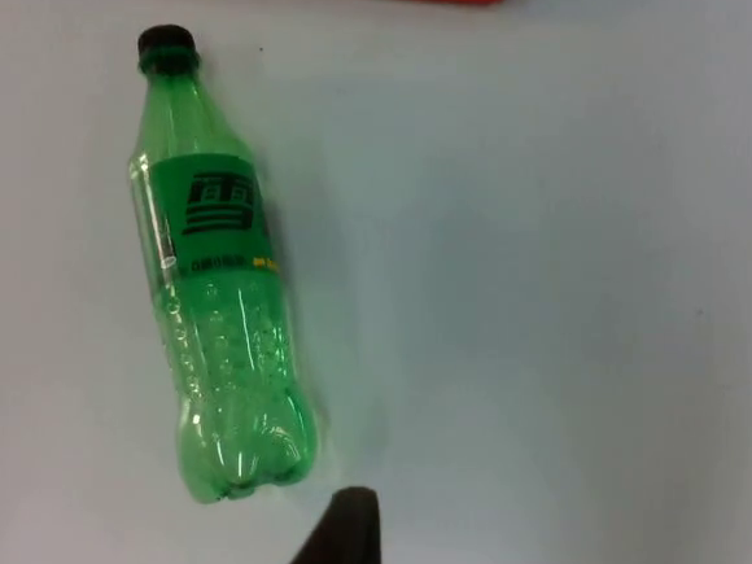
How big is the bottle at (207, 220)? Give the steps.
Physical size ≈ 23.8 cm
Opposite edges: (174, 26), (254, 488)
Size in the image = sqrt((254 - 174)^2 + (488 - 26)^2) = 469 px
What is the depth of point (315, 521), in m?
0.387
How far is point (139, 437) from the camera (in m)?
0.405
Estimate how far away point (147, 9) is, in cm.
45.9
